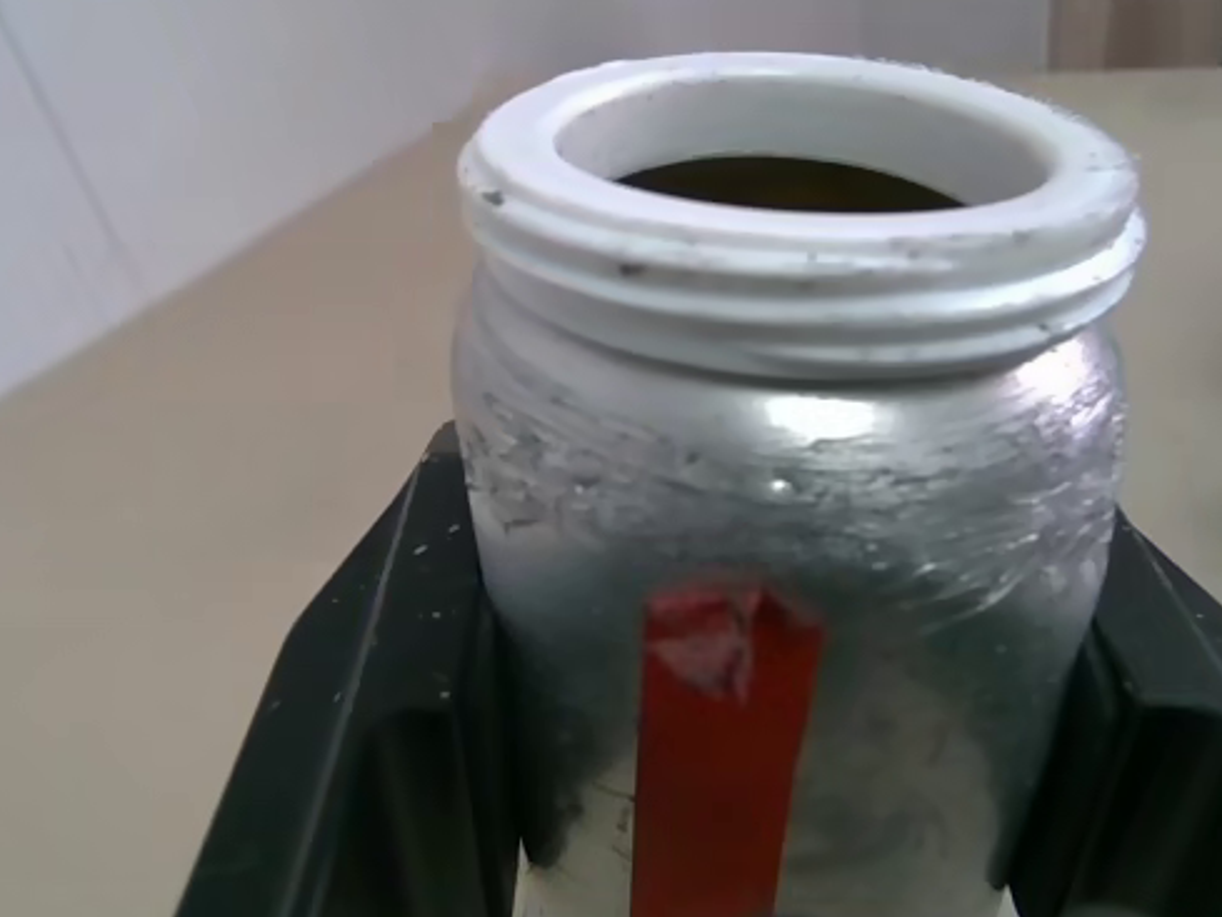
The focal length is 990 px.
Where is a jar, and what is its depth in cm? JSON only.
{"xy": [840, 413], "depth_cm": 5.3}
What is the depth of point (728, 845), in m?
0.062
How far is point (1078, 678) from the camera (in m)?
0.063
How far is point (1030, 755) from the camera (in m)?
0.064
